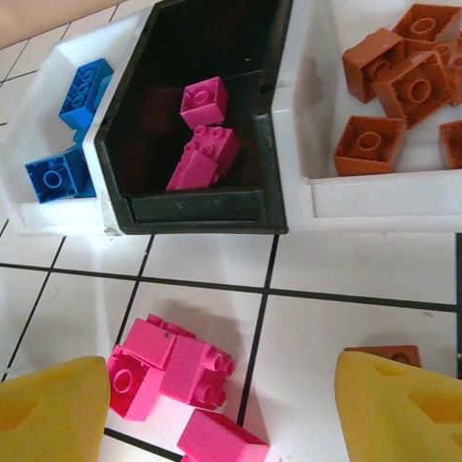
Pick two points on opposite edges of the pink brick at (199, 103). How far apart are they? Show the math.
Actual size ≈ 3.8 cm
Edges: (181, 107), (227, 98)
Apparent size = sqrt((227 - 181)^2 + (107 - 98)^2) = 47 px
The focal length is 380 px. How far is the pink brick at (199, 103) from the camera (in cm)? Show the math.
Distance = focal length * actual size / apparent size = 380 * 3.8 / 47 = 30.7 cm
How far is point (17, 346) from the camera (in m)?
0.30
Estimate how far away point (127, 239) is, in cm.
30.5
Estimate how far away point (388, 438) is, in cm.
6.7
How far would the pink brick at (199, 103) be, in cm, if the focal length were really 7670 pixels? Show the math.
Distance = focal length * actual size / apparent size = 7670 * 3.8 / 47 = 620.1 cm
